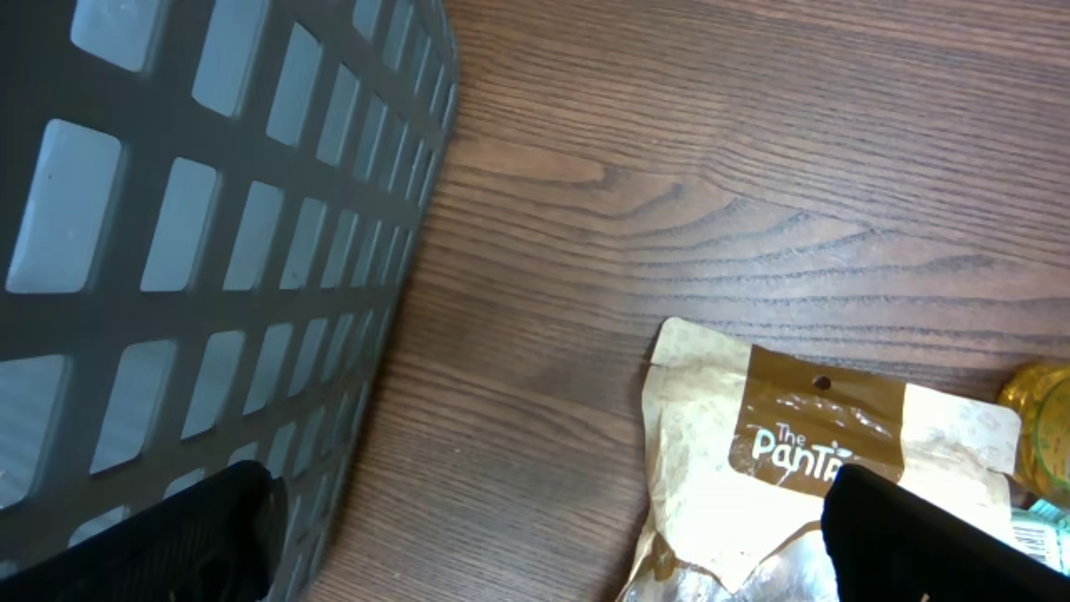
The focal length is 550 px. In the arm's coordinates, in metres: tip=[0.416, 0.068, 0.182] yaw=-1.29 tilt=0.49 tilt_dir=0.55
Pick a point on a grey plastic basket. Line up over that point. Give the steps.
Grey plastic basket: at (228, 126)
Spot straight below the gripper: (585, 374)
Error right in the picture: about -0.074 m
Error up in the picture: about 0.074 m
Picture right, in the arm's axes = (cos(yaw), sin(yaw)) = (cos(-1.29), sin(-1.29)) = (0.277, -0.961)
Picture up, in the arm's axes = (-sin(yaw), cos(yaw)) = (0.961, 0.277)
Move = error right * picture right + error up * picture up = -0.074 * (0.277, -0.961) + 0.074 * (0.961, 0.277) = (0.051, 0.092) m
Goal = tip + move = (0.416, 0.068) + (0.051, 0.092) = (0.467, 0.160) m
Distance to move = sqrt(0.051^2 + 0.092^2) = 0.105 m
Lined up to begin with (within 0.02 m)? 0.105 >= 0.02, so no
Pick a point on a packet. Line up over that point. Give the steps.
Packet: at (759, 418)
Spot straight below the gripper: (585, 374)
Error right in the picture: about 0.079 m
Error up in the picture: about -0.014 m
Picture right, in the arm's axes = (cos(yaw), sin(yaw)) = (cos(-1.29), sin(-1.29)) = (0.277, -0.961)
Picture up, in the arm's axes = (-sin(yaw), cos(yaw)) = (0.961, 0.277)
Move = error right * picture right + error up * picture up = 0.079 * (0.277, -0.961) + (-0.014) * (0.961, 0.277) = (0.008, -0.080) m
Goal = tip + move = (0.416, 0.068) + (0.008, -0.080) = (0.424, -0.012) m
Distance to move = sqrt(0.008^2 + (-0.080)^2) = 0.080 m
Lined up to begin with (within 0.02 m)? 0.080 >= 0.02, so no
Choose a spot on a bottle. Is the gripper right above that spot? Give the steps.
Bottle: at (1034, 393)
Spot straight below the gripper: (585, 374)
Error right in the picture: about 0.193 m
Error up in the picture: about -0.002 m
Picture right, in the arm's axes = (cos(yaw), sin(yaw)) = (cos(-1.29), sin(-1.29)) = (0.277, -0.961)
Picture up, in the arm's axes = (-sin(yaw), cos(yaw)) = (0.961, 0.277)
Move = error right * picture right + error up * picture up = 0.193 * (0.277, -0.961) + (-0.002) * (0.961, 0.277) = (0.052, -0.186) m
Goal = tip + move = (0.416, 0.068) + (0.052, -0.186) = (0.468, -0.118) m
Distance to move = sqrt(0.052^2 + (-0.186)^2) = 0.193 m
Lined up (within 0.02 m)? 0.193 >= 0.02, so no
